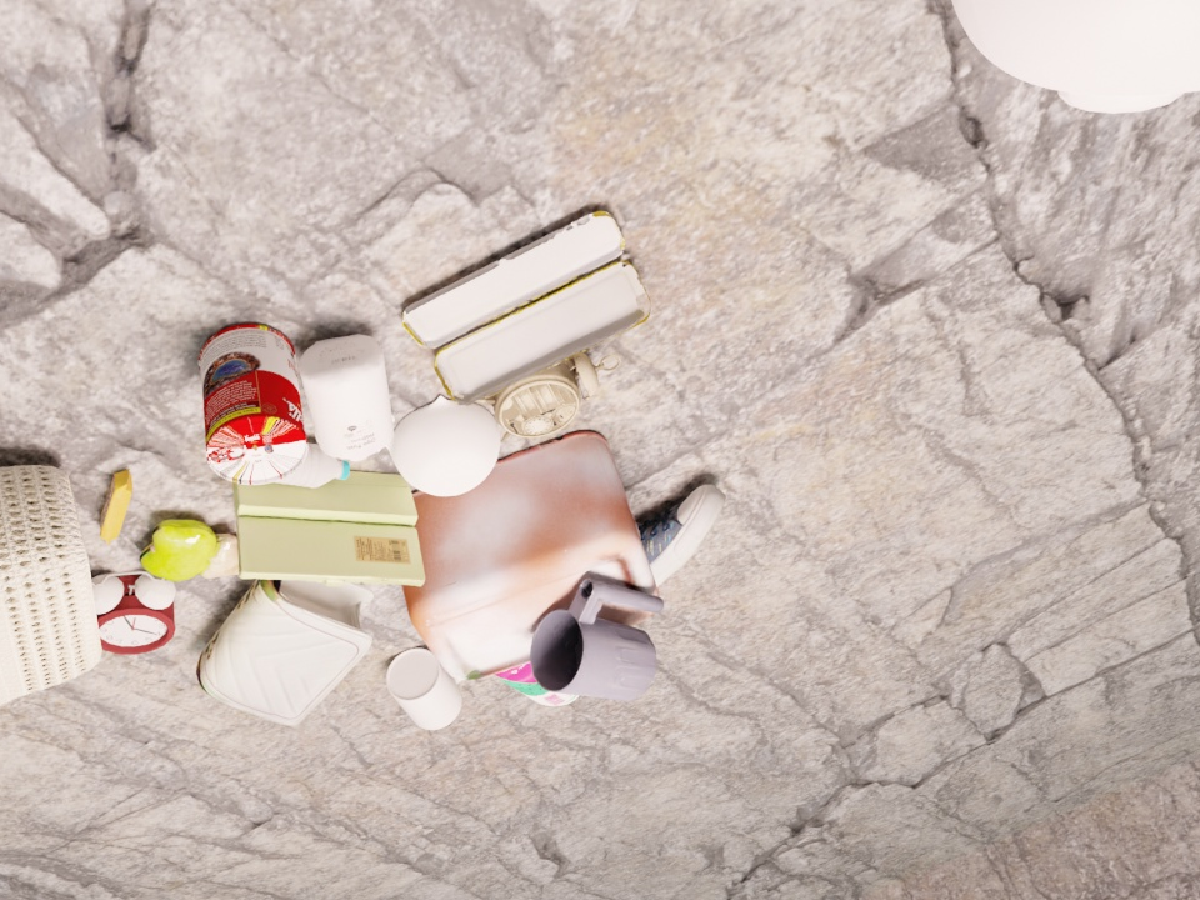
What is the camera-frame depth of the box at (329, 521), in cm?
113.8
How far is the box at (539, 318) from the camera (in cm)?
103.9
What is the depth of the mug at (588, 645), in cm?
117.2
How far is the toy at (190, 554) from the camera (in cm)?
120.8
